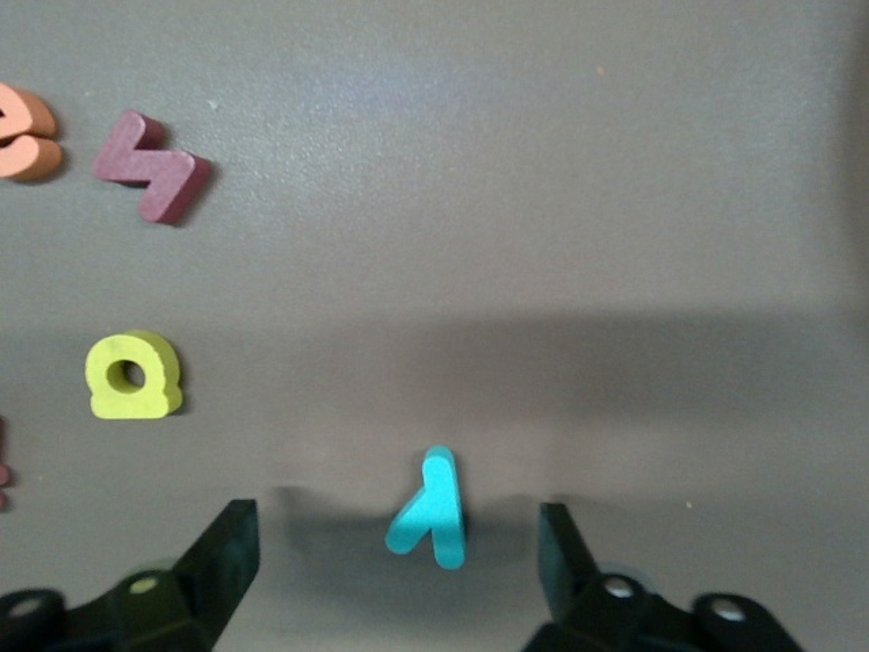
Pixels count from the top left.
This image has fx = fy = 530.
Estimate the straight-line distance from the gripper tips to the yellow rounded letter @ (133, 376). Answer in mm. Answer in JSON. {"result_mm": 93}
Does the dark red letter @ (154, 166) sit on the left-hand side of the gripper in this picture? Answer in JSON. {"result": true}
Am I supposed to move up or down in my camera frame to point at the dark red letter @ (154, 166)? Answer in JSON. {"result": "up"}
